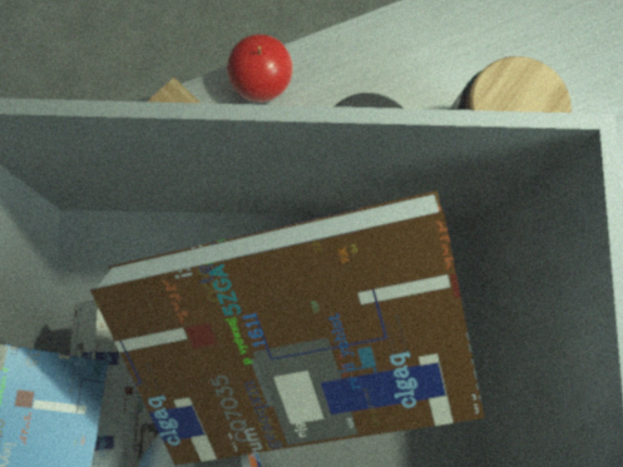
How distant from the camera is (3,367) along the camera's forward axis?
36.4cm

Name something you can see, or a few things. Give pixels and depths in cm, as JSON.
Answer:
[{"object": "box", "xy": [28, 430], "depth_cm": 36.2}, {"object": "book", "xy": [297, 333], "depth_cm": 33.8}]

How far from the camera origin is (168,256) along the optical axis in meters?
0.354

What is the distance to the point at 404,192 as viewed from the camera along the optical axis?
49.5 cm

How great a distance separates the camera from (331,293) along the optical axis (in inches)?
12.82

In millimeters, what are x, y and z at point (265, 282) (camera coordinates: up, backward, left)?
(-26, -326, 25)

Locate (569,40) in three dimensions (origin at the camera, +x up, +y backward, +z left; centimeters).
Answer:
(19.2, -62.7, -25.7)

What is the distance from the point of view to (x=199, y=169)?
439mm

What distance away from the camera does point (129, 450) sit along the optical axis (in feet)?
1.406

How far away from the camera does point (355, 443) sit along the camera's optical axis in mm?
526

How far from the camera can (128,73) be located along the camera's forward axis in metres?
1.397

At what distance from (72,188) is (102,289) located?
18.1 centimetres
